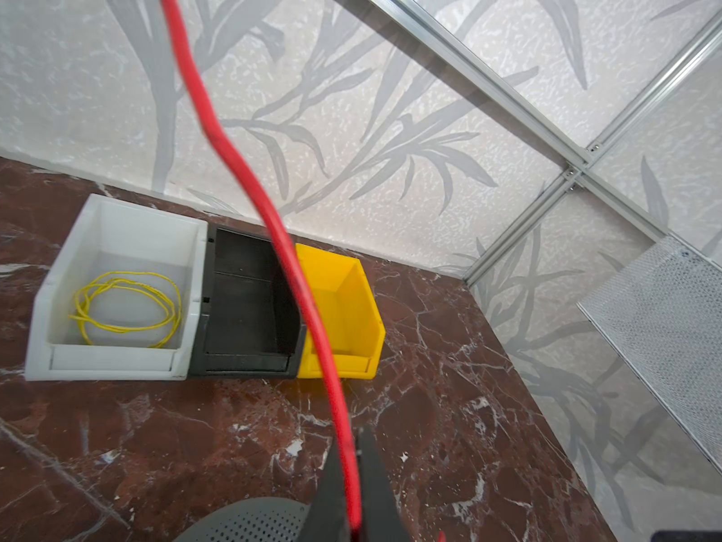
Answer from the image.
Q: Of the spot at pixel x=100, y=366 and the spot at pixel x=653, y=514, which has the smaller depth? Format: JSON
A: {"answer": "spot at pixel x=100, y=366"}
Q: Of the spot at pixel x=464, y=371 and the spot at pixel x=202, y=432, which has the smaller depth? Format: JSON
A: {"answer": "spot at pixel x=202, y=432"}
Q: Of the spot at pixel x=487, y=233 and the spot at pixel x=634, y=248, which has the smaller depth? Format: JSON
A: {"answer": "spot at pixel x=634, y=248"}
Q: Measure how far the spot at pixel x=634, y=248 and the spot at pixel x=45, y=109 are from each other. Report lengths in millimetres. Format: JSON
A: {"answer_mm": 1034}
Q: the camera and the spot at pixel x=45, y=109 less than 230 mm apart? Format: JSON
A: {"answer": false}
